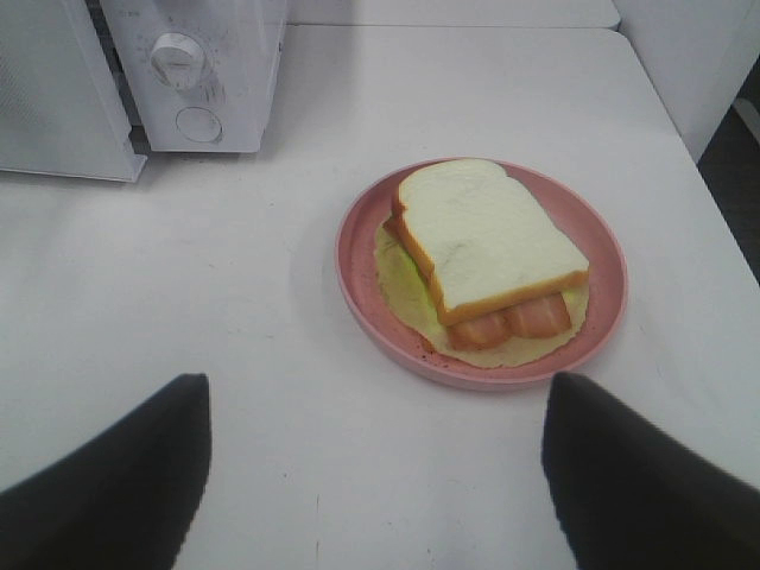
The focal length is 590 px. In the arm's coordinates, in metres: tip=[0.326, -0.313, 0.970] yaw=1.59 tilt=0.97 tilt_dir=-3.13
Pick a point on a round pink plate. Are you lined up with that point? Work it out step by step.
Round pink plate: pixel (356, 257)
Where the gripper would land if it went straight down: below the picture
Error right in the picture: about -0.009 m
Error up in the picture: about 0.220 m
Picture right, in the arm's axes = (cos(yaw), sin(yaw)) = (cos(1.59), sin(1.59)) = (-0.019, 1.000)
Picture up, in the arm's axes = (-sin(yaw), cos(yaw)) = (-1.000, -0.019)
Move = error right * picture right + error up * picture up = -0.009 * (-0.019, 1.000) + 0.220 * (-1.000, -0.019) = (-0.220, -0.013) m
New position = tip + move = (0.326, -0.313) + (-0.220, -0.013) = (0.106, -0.326) m
Distance to move = sqrt((-0.220)^2 + (-0.013)^2) = 0.220 m
Lined up (within 0.02 m)? 0.220 >= 0.02, so no
